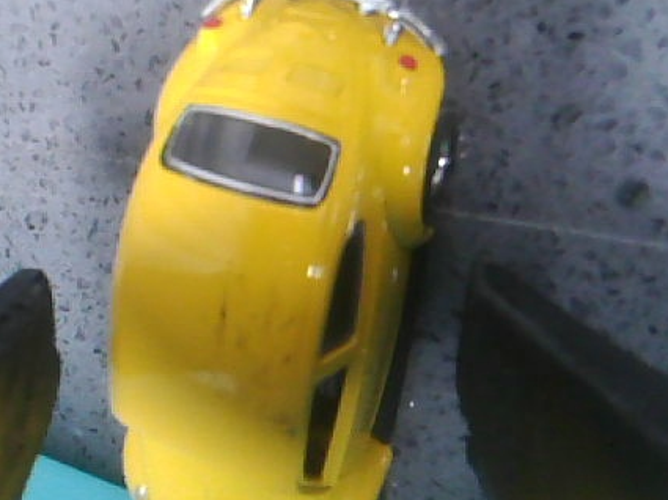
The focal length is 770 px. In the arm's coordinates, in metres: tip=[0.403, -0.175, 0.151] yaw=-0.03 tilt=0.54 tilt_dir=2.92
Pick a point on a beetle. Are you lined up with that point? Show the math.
Beetle: at (249, 269)
Going straight down, the gripper lands at: (246, 361)
Offset right in the picture ≈ 0.002 m
Offset up in the picture ≈ 0.018 m
Picture right, in the arm's axes = (cos(yaw), sin(yaw)) = (cos(-0.03), sin(-0.03)) = (1.000, -0.030)
Picture up, in the arm's axes = (-sin(yaw), cos(yaw)) = (0.030, 1.000)
Move = offset right · picture right + offset up · picture up = 0.002 · (1.000, -0.030) + 0.018 · (0.030, 1.000) = (0.003, 0.018) m
New position = tip + move = (0.403, -0.175) + (0.003, 0.018) = (0.406, -0.157) m
Length of the move = √(0.003² + 0.018²) = 0.018 m
Lined up (within 0.02 m)? 0.018 < 0.02, so yes
